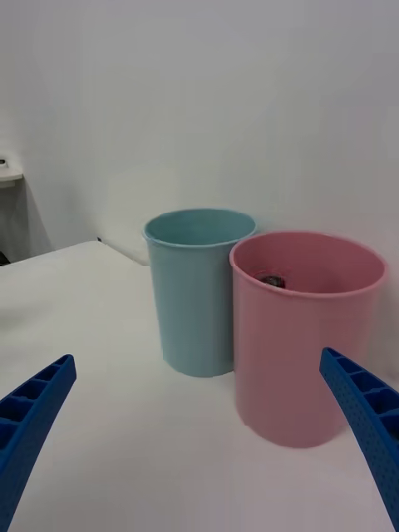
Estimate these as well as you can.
The width across the pink bin at pixel [307, 357] works out to 0.143 m.
From the camera's viewpoint, the farther of the light blue bin at pixel [196, 291] and the pink bin at pixel [307, 357] is the light blue bin.
End to end, the pink bin at pixel [307, 357] spans about 0.265 m.
